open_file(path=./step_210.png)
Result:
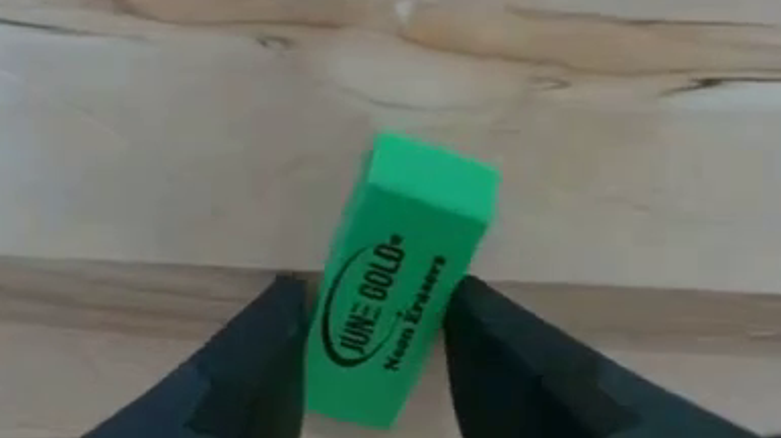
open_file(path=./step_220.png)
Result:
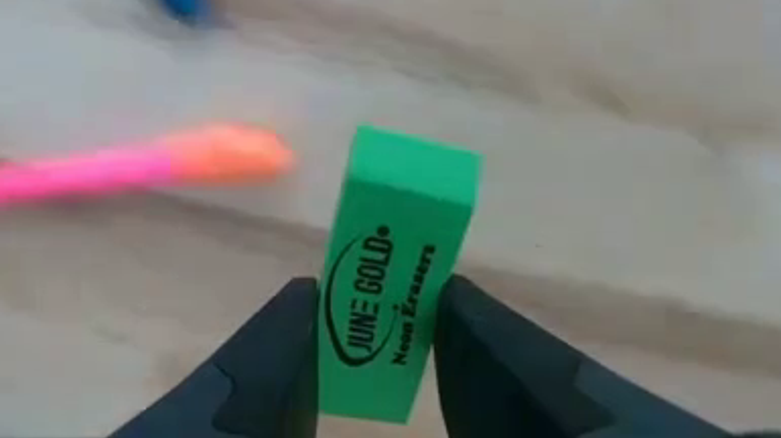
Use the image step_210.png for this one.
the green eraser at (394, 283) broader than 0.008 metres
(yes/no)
yes
